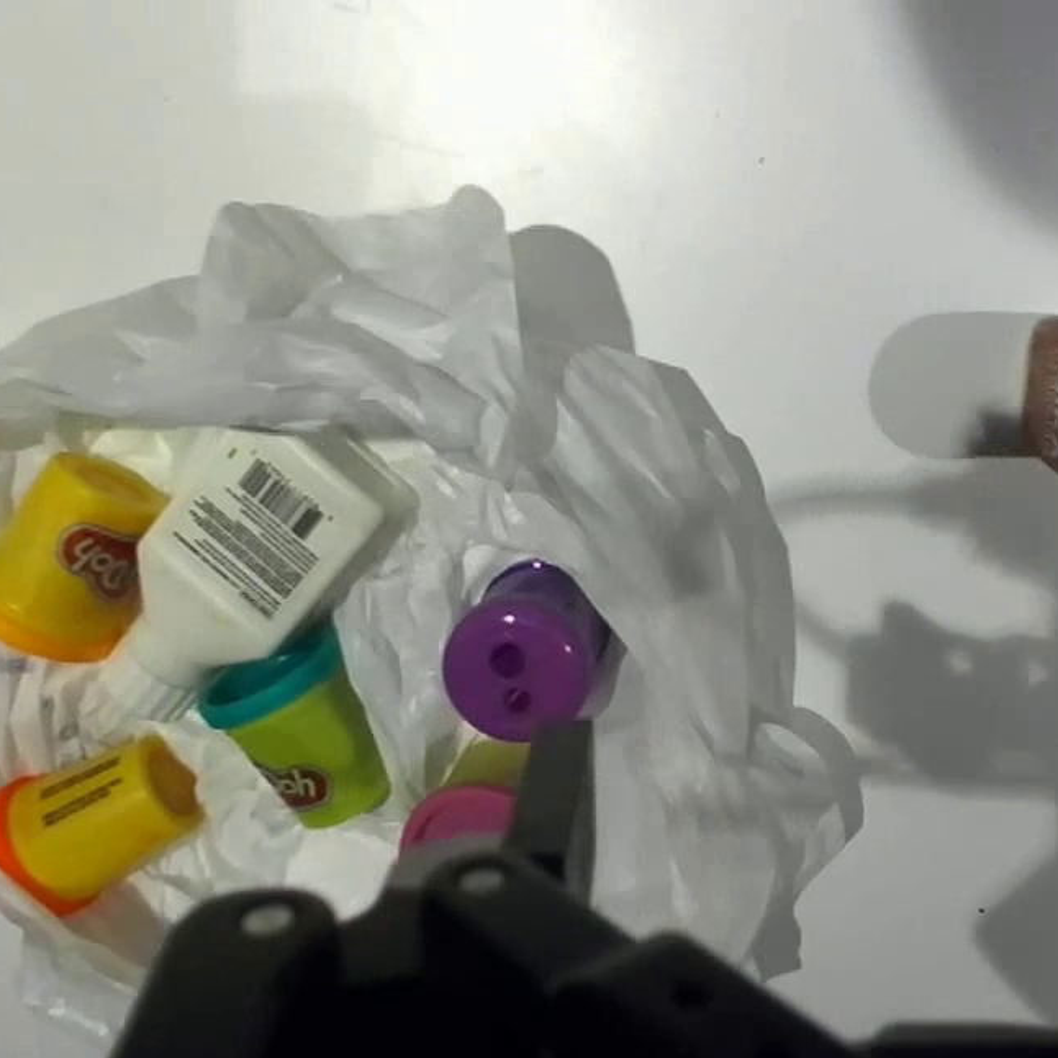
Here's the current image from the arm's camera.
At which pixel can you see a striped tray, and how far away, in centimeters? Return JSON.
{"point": null, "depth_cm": null}
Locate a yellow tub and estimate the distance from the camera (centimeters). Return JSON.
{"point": [56, 549], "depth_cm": 38}
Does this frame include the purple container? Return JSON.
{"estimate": true}
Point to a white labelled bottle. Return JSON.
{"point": [256, 523]}
